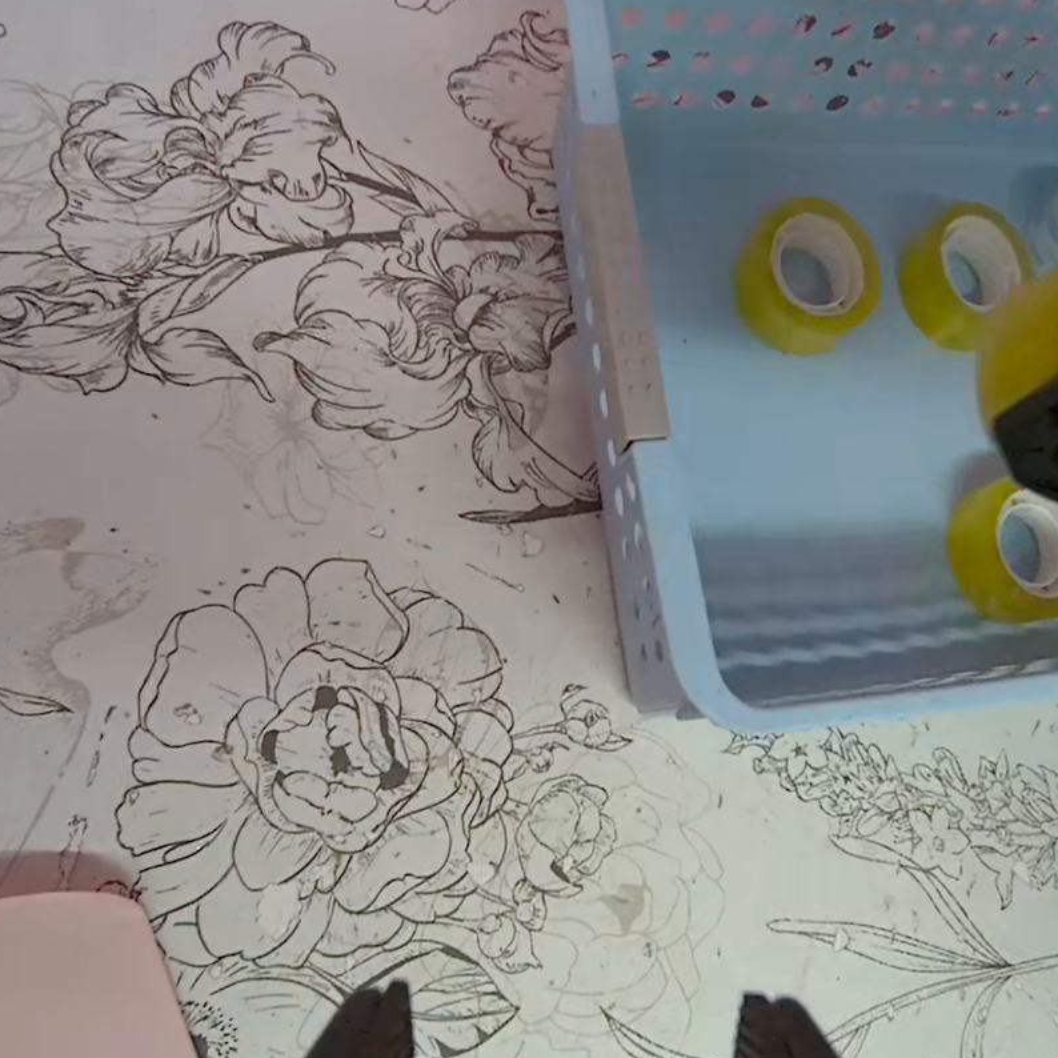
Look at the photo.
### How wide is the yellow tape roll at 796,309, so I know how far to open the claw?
I'd estimate 0.052 m.

